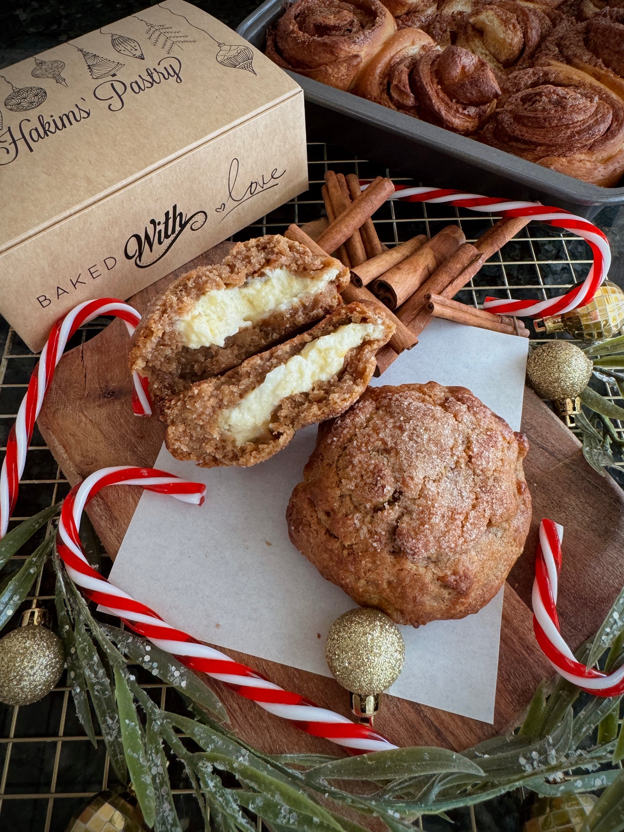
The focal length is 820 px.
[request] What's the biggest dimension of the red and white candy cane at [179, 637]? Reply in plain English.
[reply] About 5.5 inches, I think.
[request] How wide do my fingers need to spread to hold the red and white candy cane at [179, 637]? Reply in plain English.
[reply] 2.3 inches or so.
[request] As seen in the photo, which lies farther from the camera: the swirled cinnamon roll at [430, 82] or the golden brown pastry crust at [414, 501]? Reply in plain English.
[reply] Looks like the swirled cinnamon roll.
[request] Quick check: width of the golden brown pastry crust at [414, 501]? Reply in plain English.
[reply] Close to 3.4 inches.
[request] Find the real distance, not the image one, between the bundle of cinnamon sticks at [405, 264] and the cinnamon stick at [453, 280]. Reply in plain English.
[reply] Around 0.9 inches.
